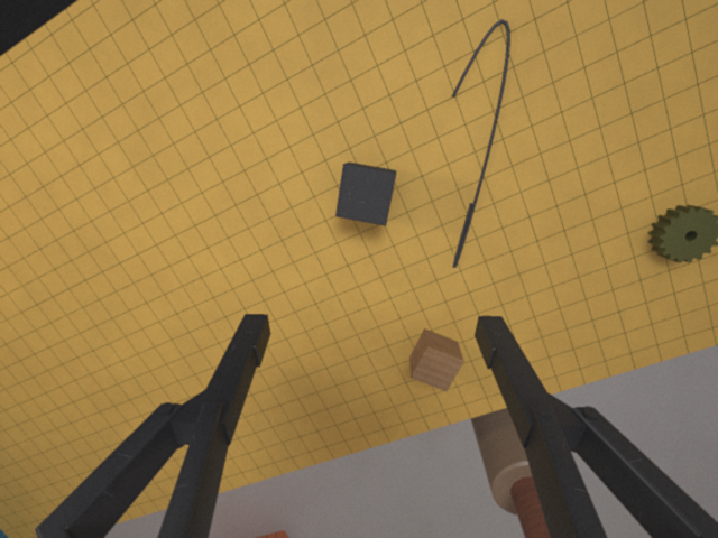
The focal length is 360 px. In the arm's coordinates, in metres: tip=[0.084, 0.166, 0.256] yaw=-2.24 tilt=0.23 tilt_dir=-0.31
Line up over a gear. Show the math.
Gear: pixel (684, 233)
Going straight down, the gripper lands at: (383, 229)
Offset right in the image: about 0.276 m
Offset up in the image: about 0.006 m
Image right, in the arm's axes = (cos(yaw), sin(yaw)) = (cos(-2.24), sin(-2.24)) = (-0.620, -0.784)
Image up, in the arm's axes = (-sin(yaw), cos(yaw)) = (0.784, -0.620)
Move = offset right * image right + offset up * image up = 0.276 * (-0.620, -0.784) + 0.006 * (0.784, -0.620) = (-0.166, -0.220) m
New position = tip + move = (0.084, 0.166) + (-0.166, -0.220) = (-0.082, -0.054) m
Distance to move = sqrt((-0.166)^2 + (-0.220)^2) = 0.276 m
Lined up before the move (within 0.02 m)? 0.276 >= 0.02, so no
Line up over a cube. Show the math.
Cube: pixel (435, 360)
Going straight down, the gripper lands at: (383, 229)
Offset right in the image: about 0.057 m
Offset up in the image: about -0.126 m
Image right, in the arm's axes = (cos(yaw), sin(yaw)) = (cos(-2.24), sin(-2.24)) = (-0.620, -0.784)
Image up, in the arm's axes = (-sin(yaw), cos(yaw)) = (0.784, -0.620)
Move = offset right * image right + offset up * image up = 0.057 * (-0.620, -0.784) + (-0.126) * (0.784, -0.620) = (-0.134, 0.033) m
New position = tip + move = (0.084, 0.166) + (-0.134, 0.033) = (-0.050, 0.199) m
Distance to move = sqrt((-0.134)^2 + 0.033^2) = 0.138 m
Lined up before the move (within 0.02 m)? 0.138 >= 0.02, so no
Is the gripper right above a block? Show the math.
Block: pixel (365, 193)
Going straight down, the gripper lands at: (383, 229)
Offset right in the image: about -0.016 m
Offset up in the image: about 0.042 m
Image right, in the arm's axes = (cos(yaw), sin(yaw)) = (cos(-2.24), sin(-2.24)) = (-0.620, -0.784)
Image up, in the arm's axes = (-sin(yaw), cos(yaw)) = (0.784, -0.620)
Move = offset right * image right + offset up * image up = -0.016 * (-0.620, -0.784) + 0.042 * (0.784, -0.620) = (0.043, -0.013) m
New position = tip + move = (0.084, 0.166) + (0.043, -0.013) = (0.127, 0.153) m
Distance to move = sqrt(0.043^2 + (-0.013)^2) = 0.045 m
Lined up (within 0.02 m)? 0.045 >= 0.02, so no
